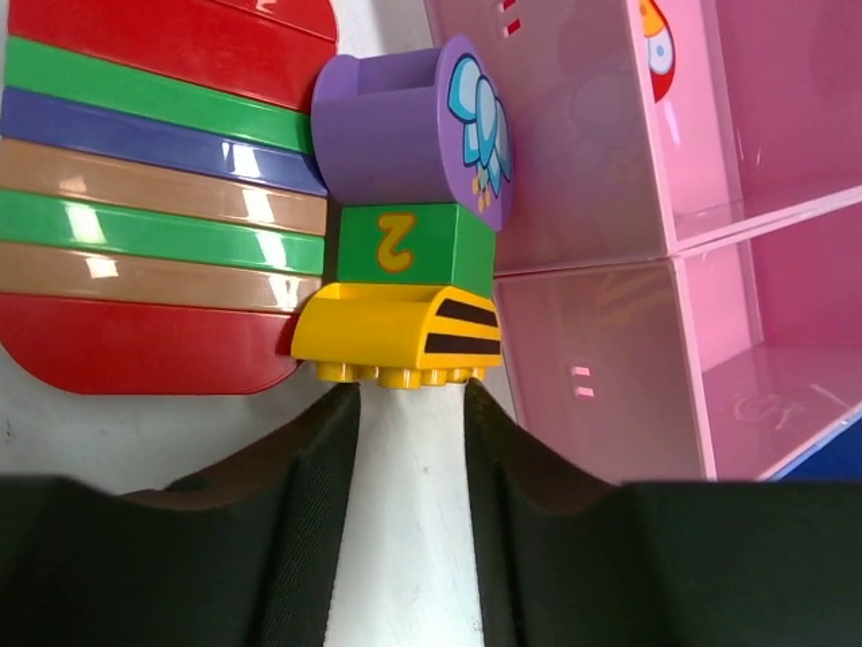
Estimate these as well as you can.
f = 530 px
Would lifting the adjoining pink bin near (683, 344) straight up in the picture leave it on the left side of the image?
No
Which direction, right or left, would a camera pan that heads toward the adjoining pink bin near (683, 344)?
Right
